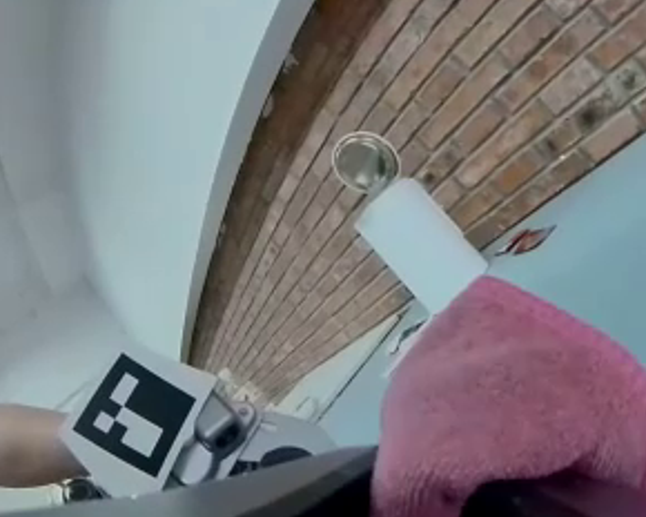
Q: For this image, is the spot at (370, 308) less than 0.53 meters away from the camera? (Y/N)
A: N
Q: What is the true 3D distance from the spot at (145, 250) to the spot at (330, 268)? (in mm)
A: 1246 millimeters
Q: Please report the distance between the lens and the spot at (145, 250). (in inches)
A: 72.8 inches
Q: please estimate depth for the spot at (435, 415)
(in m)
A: 0.081 meters
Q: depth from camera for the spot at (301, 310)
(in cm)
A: 135.7 centimeters
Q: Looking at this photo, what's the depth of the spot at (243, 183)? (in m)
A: 1.202 meters
